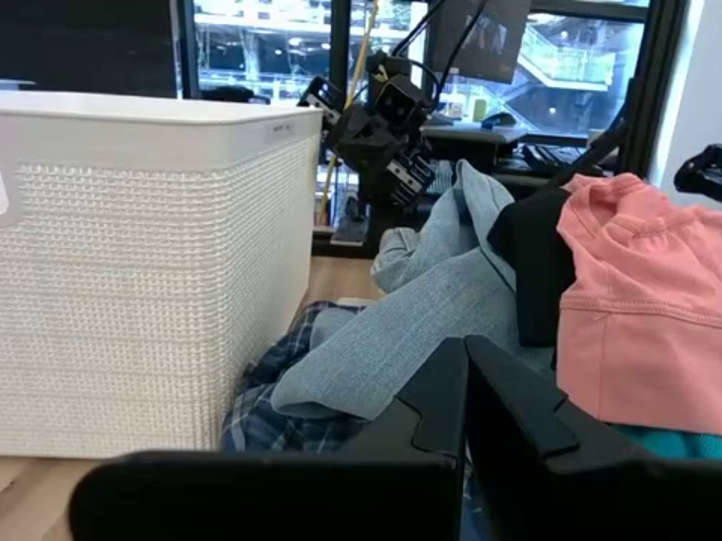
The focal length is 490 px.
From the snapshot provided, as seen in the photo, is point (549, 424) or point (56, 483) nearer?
point (549, 424)

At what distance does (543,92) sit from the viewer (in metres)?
2.828

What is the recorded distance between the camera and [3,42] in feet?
9.175

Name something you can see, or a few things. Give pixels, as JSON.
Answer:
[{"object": "black garment", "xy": [533, 263]}]

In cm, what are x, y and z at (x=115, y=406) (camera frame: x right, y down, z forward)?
(-14.5, 8.1, 30.2)

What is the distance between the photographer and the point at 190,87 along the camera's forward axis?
293.0cm

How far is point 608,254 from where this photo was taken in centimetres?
20.2

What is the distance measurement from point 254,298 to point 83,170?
0.146 meters

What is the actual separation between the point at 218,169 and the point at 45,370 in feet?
0.507

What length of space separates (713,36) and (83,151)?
3132 millimetres

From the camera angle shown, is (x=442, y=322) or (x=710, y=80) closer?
(x=442, y=322)

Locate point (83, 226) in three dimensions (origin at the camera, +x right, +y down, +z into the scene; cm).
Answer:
(-13.9, -2.2, 25.9)

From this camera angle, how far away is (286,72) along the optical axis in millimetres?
2977

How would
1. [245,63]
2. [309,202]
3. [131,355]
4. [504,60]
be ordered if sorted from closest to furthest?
[131,355], [309,202], [504,60], [245,63]

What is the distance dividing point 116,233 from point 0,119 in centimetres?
6.8

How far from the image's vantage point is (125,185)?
0.251 m

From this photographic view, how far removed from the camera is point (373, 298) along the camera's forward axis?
572 millimetres

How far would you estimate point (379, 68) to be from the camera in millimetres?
603
